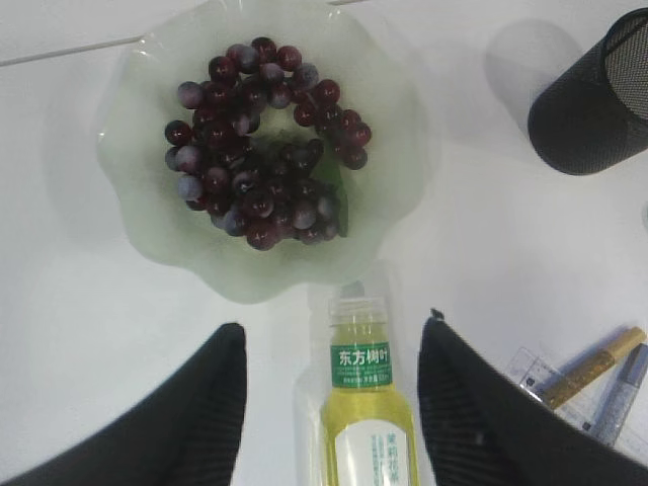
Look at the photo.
1. Does point (244, 284) or point (77, 157) sit farther from the camera?
[a] point (77, 157) [b] point (244, 284)
[a]
2. What is the Euclidean distance between point (77, 157) and point (518, 407)?
[a] 15.0 inches [b] 1.5 inches [c] 6.9 inches [d] 3.2 inches
[a]
3. Find the real distance, not the image one, between point (500, 303) and point (54, 443).
[a] 29.0 inches [b] 13.2 inches
[b]
4. Next: point (518, 407) or point (208, 37), which is closer to the camera?
[a] point (518, 407) [b] point (208, 37)
[a]
5. I'm checking: point (500, 303) further than 10 inches from the camera?
[a] Yes [b] No
[a]
6. i need the depth for point (109, 139)
[a] 13.0 inches [b] 8.2 inches
[a]
7. Compute the depth of point (54, 443) in camera coordinates.
[a] 6.8 inches [b] 13.7 inches
[b]
